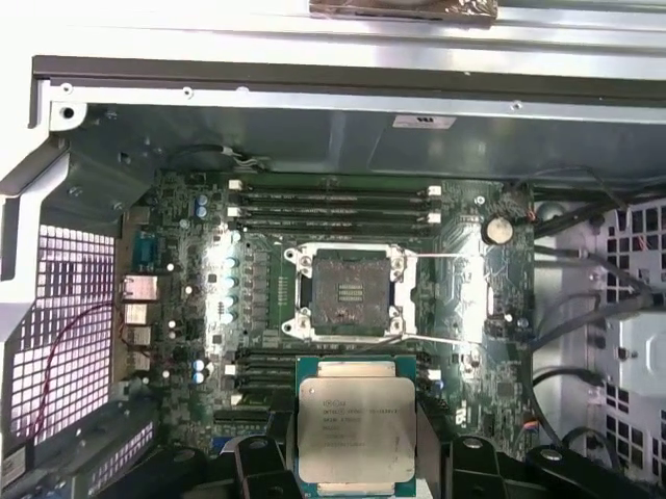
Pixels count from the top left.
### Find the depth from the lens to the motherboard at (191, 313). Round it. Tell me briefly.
About 32 centimeters from the camera.

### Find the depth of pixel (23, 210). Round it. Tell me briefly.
About 18 centimeters from the camera.

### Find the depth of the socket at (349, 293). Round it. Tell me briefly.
About 32 centimeters from the camera.

